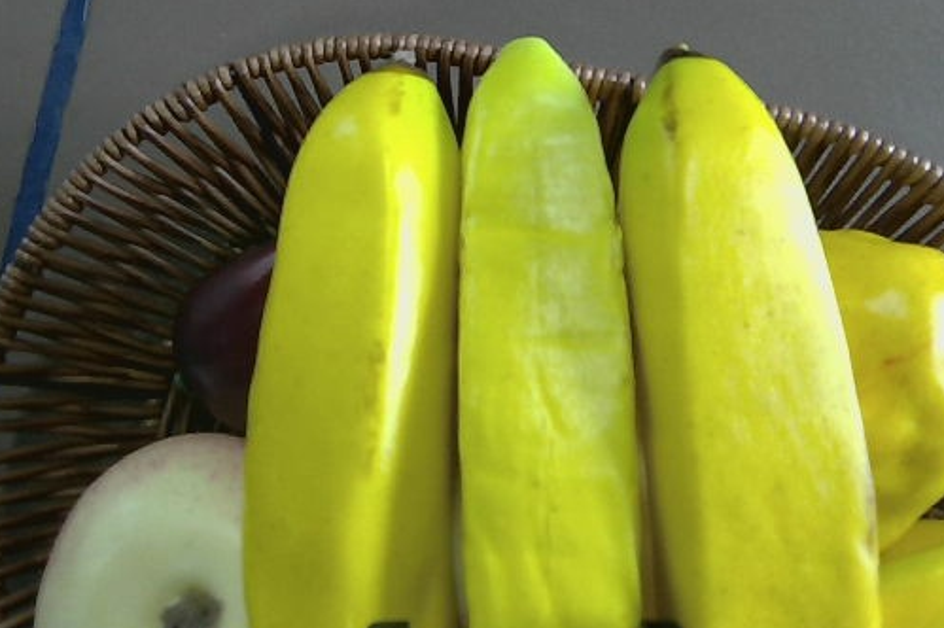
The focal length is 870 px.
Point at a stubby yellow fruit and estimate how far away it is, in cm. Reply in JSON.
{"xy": [926, 330], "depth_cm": 18.1}
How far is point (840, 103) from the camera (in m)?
0.268
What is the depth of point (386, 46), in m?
0.237
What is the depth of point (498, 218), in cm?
16.5
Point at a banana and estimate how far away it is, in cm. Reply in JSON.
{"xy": [750, 415], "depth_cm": 14.4}
